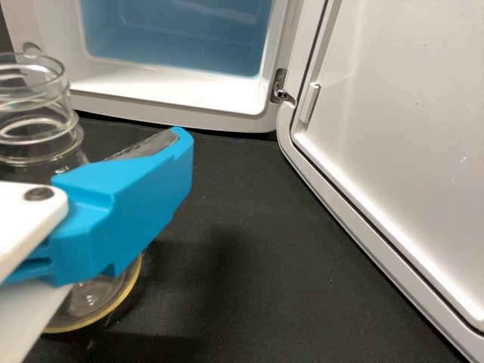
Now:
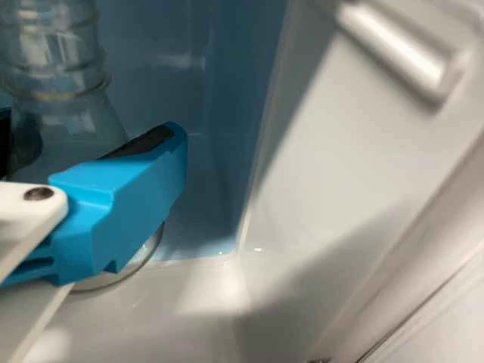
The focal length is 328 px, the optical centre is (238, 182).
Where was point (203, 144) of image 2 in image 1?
[247, 47]
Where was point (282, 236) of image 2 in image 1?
[273, 29]
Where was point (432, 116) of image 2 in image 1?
out of view
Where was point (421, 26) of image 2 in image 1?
out of view
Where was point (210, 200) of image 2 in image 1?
[247, 64]
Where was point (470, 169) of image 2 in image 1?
out of view
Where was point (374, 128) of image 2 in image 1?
out of view
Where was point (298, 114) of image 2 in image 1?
out of view
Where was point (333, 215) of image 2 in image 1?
out of view
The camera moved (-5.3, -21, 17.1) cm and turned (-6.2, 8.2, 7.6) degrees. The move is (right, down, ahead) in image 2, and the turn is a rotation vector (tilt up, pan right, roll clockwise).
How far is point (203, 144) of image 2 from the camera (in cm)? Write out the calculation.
In image 1: (247, 47)
Lens distortion: small
With the camera's turn undone = (247, 47) rotated by (6.2, -8.2, -7.6) degrees = (178, 5)
Shift in y = 5 − 144 = -139 px
Pixels from centre = 5 − 182 = -177 px
Depth = (focal length × move down − pixels from centre × move ahead) / shift = (328 × (-21) − (-177) × 17.1) / (-139) = (-6888 − (-3026.7)) / (-139) = -3861.3 / (-139) = 27.8 cm
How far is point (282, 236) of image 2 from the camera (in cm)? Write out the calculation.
In image 1: (273, 29)
Lens distortion: small
With the camera's turn undone = (273, 29) rotated by (6.2, -8.2, -7.6) degrees = (202, -17)
Shift in y = -17 − 236 = -253 px
Pixels from centre = -17 − 182 = -199 px
Depth = (focal length × move down − pixels from centre × move ahead) / shift = (328 × (-21) − (-199) × 17.1) / (-253) = (-6888 − (-3402.9)) / (-253) = -3485.1 / (-253) = 13.8 cm
